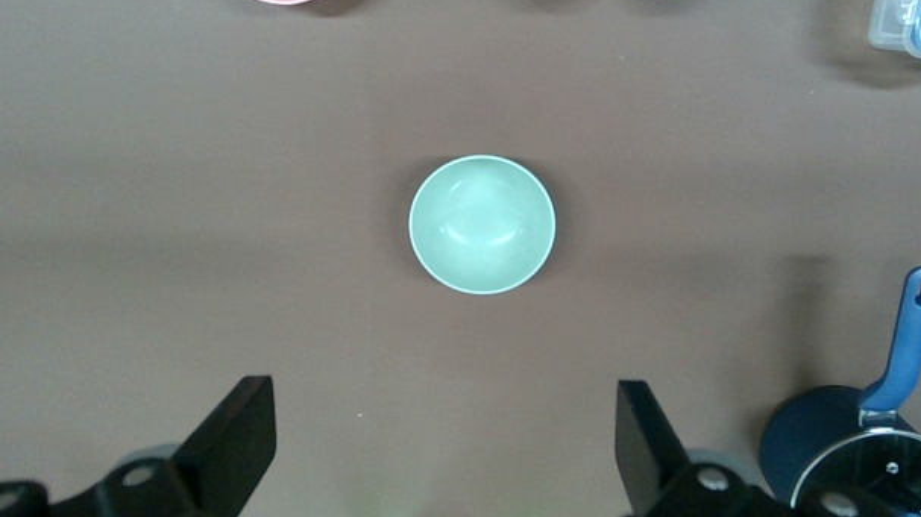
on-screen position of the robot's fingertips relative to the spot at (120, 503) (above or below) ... above
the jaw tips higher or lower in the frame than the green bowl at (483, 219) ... lower
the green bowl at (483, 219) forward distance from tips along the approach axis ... 425 millimeters
